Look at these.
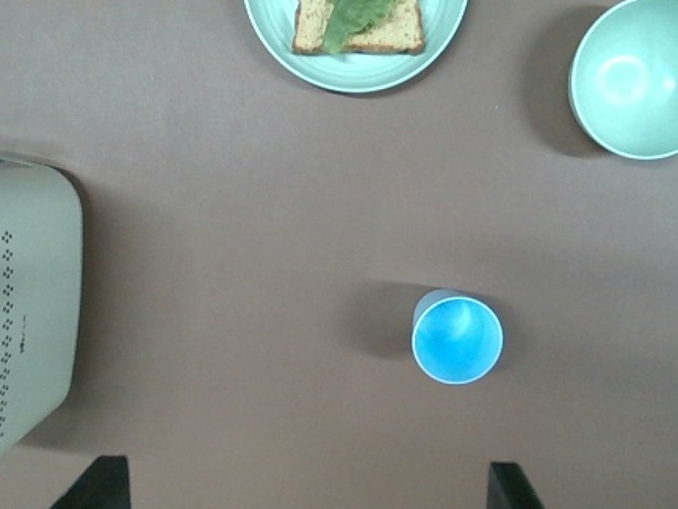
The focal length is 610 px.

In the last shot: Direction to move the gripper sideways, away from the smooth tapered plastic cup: left.
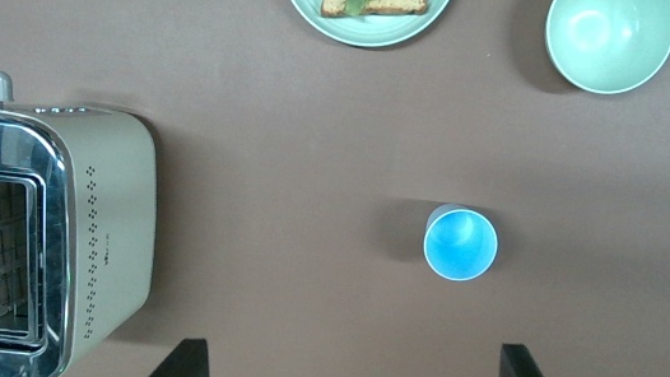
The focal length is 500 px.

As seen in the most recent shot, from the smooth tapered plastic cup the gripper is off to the left.
